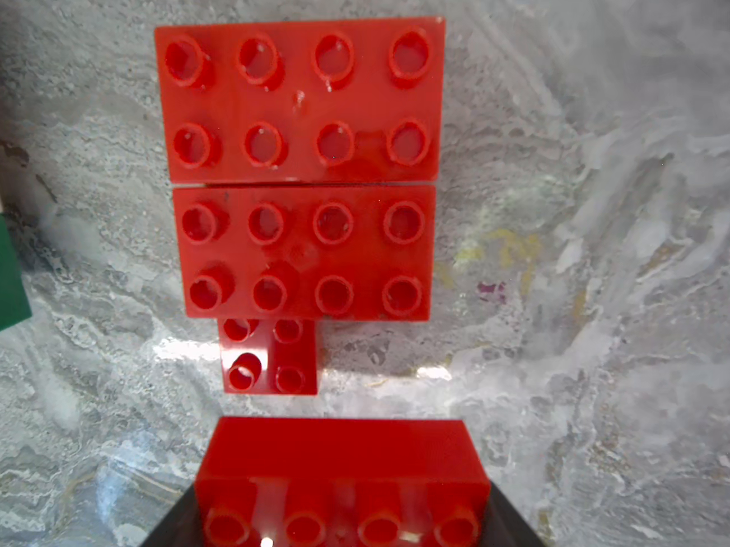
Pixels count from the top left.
In this image, the depth of the spot at pixel (710, 59) is roughly 120 millimetres.
Measured in 3D, the distance from the spot at pixel (488, 444) to the spot at pixel (4, 439) is 203 millimetres.
The camera is separated from the spot at pixel (4, 439) by 149 millimetres.
Depth comparison of the spot at pixel (383, 284) and the spot at pixel (414, 364): the farther is the spot at pixel (414, 364).
The image puts the spot at pixel (40, 140) at a depth of 123 millimetres.
Along the camera's viewing axis, the spot at pixel (488, 444) is 148 millimetres out.
